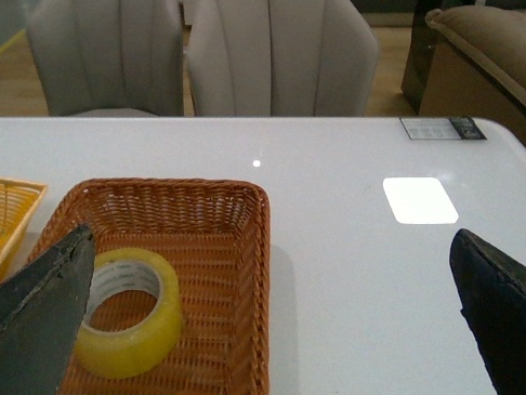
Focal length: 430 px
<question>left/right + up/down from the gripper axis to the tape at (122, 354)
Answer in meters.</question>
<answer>0.107m to the left; 0.271m down</answer>
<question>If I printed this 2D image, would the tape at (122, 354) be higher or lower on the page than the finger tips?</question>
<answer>lower</answer>
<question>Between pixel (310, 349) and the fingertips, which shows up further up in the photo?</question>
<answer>the fingertips</answer>
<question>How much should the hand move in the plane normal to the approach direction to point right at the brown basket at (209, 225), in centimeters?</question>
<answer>4.4cm to the left; 28.5cm down</answer>
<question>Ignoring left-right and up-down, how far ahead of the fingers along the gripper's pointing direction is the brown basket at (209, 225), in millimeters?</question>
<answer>335mm</answer>
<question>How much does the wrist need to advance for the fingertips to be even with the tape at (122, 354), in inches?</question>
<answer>6.0in</answer>
